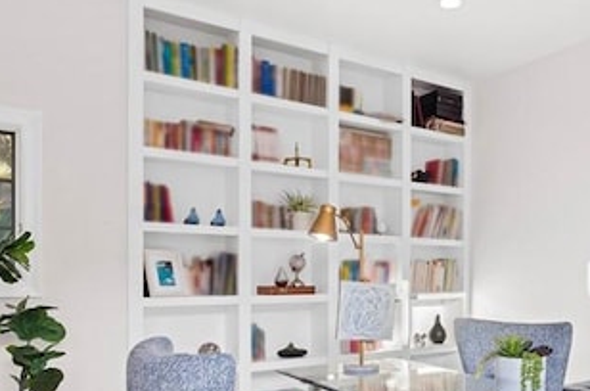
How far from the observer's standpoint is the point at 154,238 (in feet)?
13.4

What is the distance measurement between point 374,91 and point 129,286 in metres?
2.45

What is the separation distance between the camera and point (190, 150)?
13.5 feet

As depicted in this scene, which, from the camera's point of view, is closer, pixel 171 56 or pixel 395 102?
pixel 171 56

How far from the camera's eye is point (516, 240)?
4539 millimetres

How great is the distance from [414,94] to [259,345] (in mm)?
2376

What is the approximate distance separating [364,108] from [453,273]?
1.50 metres

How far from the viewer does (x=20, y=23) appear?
3708 millimetres

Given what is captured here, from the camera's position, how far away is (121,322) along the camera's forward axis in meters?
3.70

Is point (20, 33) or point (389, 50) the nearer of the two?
point (20, 33)

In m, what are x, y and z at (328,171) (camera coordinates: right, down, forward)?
(0.25, -0.16, 4.41)

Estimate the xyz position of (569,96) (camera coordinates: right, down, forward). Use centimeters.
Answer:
(196, -71, 421)

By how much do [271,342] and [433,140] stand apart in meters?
2.14

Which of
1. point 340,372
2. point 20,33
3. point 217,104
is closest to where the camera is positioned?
point 340,372

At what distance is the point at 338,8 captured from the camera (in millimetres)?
3994

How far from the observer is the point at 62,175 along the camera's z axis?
12.1ft

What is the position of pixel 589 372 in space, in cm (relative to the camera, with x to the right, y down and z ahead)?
(199, 120, 380)

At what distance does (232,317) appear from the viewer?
4113mm

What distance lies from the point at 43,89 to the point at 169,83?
68 cm

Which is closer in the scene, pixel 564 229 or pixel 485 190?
pixel 564 229

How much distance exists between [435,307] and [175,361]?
3.54 meters

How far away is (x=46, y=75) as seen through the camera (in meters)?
3.73

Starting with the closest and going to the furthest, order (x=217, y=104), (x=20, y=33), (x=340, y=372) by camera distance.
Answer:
(x=340, y=372) → (x=20, y=33) → (x=217, y=104)
